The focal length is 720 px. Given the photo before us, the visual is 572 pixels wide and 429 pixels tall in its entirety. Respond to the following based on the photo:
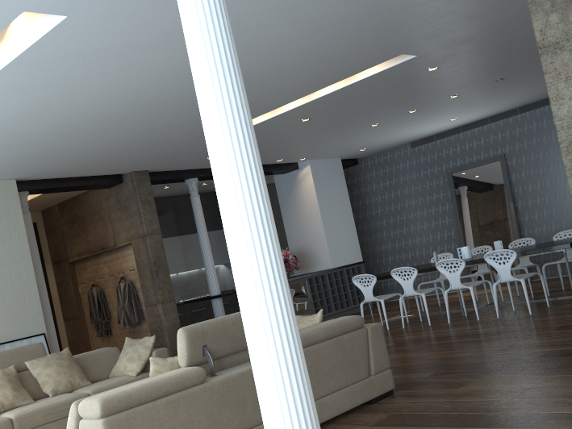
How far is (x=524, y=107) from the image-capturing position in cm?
1225

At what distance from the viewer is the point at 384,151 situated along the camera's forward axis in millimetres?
14349

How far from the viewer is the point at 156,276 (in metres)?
10.5

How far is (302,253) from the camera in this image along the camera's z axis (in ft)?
44.9

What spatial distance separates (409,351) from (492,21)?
345 cm

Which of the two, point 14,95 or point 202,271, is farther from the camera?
point 202,271

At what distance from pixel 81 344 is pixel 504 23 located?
341 inches

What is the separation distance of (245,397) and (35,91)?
3.10m

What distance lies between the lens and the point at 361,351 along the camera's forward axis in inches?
214

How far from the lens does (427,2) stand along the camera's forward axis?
5714mm

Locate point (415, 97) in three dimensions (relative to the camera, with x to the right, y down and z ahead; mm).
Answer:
(1729, -1548, 9550)

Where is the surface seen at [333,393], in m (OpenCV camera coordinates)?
(0.35, 1.31, 5.15)

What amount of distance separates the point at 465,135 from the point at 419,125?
149 centimetres

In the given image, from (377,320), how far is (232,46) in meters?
9.46

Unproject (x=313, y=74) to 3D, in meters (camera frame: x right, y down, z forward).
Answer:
(0.28, -1.40, 7.21)

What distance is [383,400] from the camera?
18.1ft

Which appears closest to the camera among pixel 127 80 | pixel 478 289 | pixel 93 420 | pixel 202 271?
pixel 93 420

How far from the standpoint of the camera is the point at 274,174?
1356 cm

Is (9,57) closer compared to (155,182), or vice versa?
(9,57)

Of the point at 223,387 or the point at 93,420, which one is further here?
the point at 223,387

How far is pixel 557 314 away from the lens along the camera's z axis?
802 centimetres

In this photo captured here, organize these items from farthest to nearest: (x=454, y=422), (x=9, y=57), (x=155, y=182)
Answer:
(x=155, y=182) → (x=9, y=57) → (x=454, y=422)

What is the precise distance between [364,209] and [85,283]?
19.2 feet
